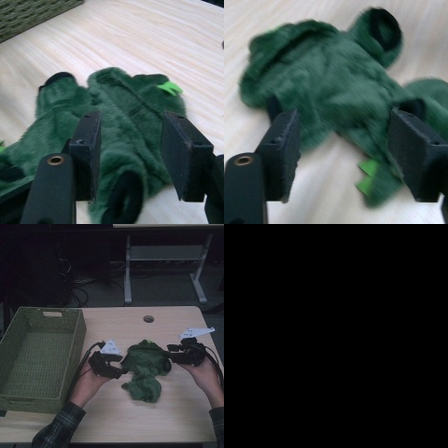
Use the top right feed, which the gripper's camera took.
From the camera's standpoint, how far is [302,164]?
185mm

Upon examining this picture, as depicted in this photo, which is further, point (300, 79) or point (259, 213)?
point (300, 79)

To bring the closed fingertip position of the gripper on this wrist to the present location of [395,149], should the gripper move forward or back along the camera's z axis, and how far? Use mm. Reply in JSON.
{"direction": "back", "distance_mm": 17}

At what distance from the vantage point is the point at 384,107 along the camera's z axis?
174 mm

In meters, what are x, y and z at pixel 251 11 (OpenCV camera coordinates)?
(-0.132, -0.157, 0.309)

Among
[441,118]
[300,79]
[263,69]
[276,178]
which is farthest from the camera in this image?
[263,69]

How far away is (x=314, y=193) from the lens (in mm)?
172

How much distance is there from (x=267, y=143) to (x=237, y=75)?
0.201 m

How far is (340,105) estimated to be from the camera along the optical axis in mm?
174

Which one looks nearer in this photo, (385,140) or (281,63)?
(385,140)

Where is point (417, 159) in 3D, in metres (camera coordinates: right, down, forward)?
(0.031, 0.018, 0.078)

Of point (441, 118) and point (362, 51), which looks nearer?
point (441, 118)

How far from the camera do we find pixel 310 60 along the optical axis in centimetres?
20.0

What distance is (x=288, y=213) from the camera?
0.164 m

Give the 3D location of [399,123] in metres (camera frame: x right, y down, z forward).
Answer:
(0.029, 0.005, 0.095)

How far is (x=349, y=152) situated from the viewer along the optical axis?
193 millimetres

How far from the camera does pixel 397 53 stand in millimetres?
234

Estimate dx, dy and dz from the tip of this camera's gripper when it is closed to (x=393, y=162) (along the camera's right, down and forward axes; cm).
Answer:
(4.4, 3.5, 5.9)

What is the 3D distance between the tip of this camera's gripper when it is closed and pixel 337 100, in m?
0.063

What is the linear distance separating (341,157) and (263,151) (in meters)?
0.127

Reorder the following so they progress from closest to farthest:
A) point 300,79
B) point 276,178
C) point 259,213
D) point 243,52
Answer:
1. point 259,213
2. point 276,178
3. point 300,79
4. point 243,52

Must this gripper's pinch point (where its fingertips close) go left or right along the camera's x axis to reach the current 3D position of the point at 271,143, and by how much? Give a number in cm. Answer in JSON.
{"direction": "left", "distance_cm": 2.8}

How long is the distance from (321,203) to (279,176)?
0.363 ft

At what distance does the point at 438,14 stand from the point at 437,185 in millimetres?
320

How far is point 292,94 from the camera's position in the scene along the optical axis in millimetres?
174
